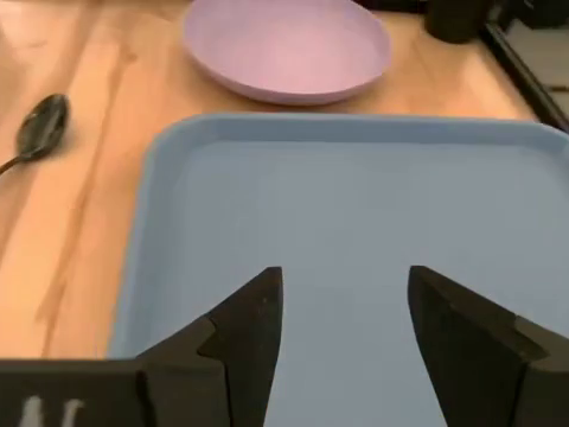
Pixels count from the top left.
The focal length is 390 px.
* **camera distance the spot at (x=373, y=192) minus the spot at (x=373, y=363):** 9.1cm.
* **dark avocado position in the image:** Dark avocado not found.
* **plate pixel:** (x=287, y=48)
* **the spoon z-depth:** 33.3cm.
